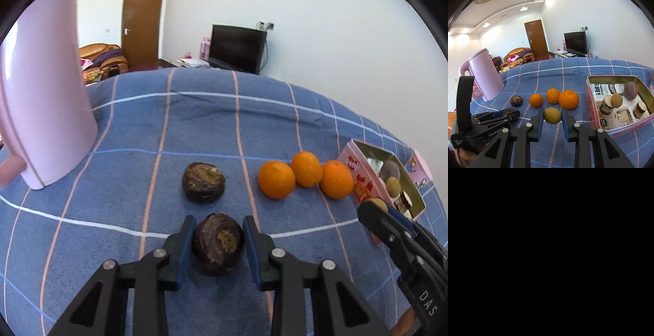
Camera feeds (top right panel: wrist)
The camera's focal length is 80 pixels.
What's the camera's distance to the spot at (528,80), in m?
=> I'd say 0.292 meters.
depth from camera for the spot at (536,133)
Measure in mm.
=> 68 millimeters or so.
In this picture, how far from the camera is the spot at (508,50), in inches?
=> The spot at (508,50) sits about 127.9 inches away.
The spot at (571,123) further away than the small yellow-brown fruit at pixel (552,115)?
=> Nope
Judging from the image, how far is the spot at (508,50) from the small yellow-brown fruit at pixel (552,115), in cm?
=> Estimated: 434.7 centimeters.
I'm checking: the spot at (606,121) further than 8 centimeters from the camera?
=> Yep
